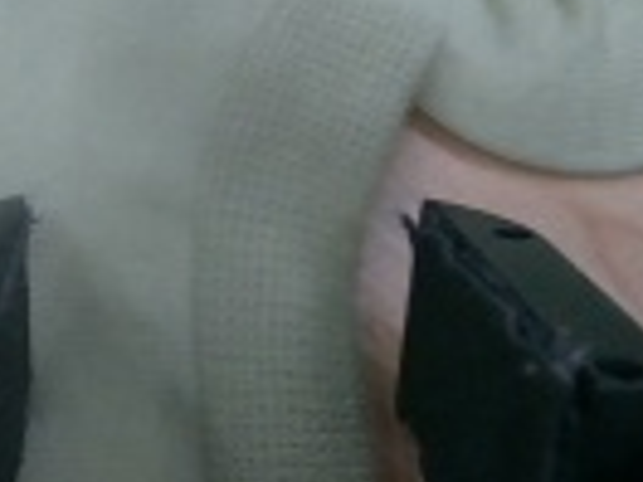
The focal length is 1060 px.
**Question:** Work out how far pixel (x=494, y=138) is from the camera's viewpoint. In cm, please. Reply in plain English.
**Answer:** From the lens, pixel (x=494, y=138) is about 12.6 centimeters away.

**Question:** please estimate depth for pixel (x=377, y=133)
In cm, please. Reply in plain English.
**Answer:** The depth of pixel (x=377, y=133) is 10.0 centimeters.

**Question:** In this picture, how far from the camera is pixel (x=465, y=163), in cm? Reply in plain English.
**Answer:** From where the picture was taken, pixel (x=465, y=163) is about 12.5 centimeters away.

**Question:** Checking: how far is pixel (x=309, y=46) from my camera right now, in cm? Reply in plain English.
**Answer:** Pixel (x=309, y=46) has a depth from the camera of 10.2 centimeters.

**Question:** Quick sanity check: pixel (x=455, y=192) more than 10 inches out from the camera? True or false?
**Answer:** False.

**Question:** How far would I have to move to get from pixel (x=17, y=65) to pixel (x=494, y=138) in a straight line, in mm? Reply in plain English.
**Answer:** Taking depth into account, pixel (x=17, y=65) and pixel (x=494, y=138) are 55 millimeters apart.

